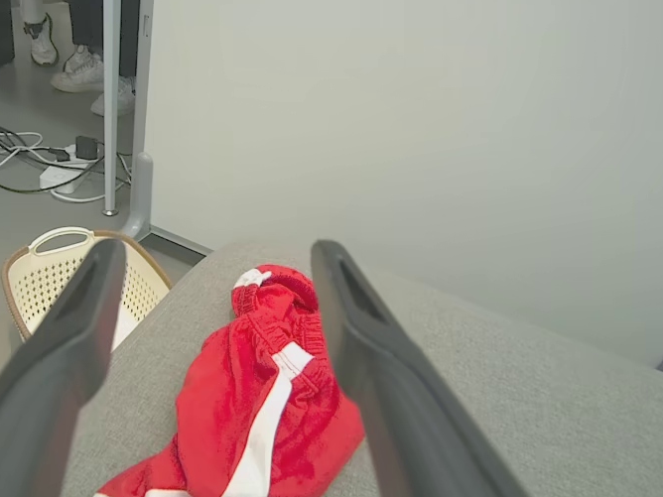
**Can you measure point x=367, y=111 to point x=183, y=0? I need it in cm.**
37.6

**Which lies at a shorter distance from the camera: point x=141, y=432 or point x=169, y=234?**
point x=141, y=432

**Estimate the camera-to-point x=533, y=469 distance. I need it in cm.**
39.6

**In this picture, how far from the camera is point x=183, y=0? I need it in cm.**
79.0

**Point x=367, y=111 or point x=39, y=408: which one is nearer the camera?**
point x=39, y=408

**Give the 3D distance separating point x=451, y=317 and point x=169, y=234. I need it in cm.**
70.2

